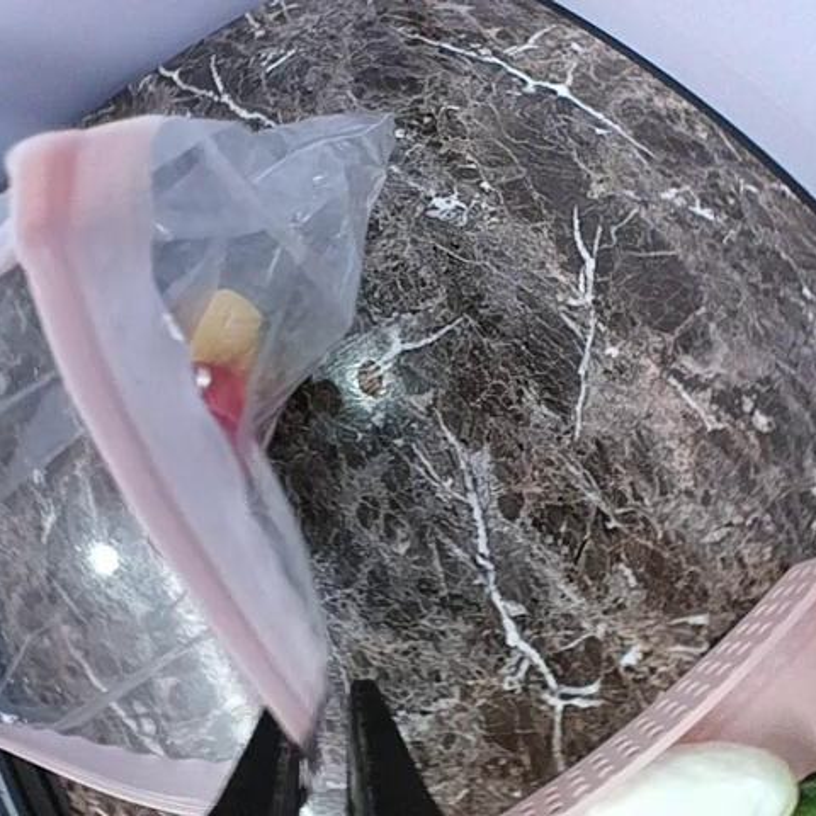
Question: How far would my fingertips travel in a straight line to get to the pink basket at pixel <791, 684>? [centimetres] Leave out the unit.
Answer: 32

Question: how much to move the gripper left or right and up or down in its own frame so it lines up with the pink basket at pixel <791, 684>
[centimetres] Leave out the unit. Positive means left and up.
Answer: [-27, -16]

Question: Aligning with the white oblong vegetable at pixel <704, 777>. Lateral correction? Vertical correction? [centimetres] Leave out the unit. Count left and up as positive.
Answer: [-18, -16]

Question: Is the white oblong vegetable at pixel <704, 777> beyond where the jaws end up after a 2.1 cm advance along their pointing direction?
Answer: Yes.

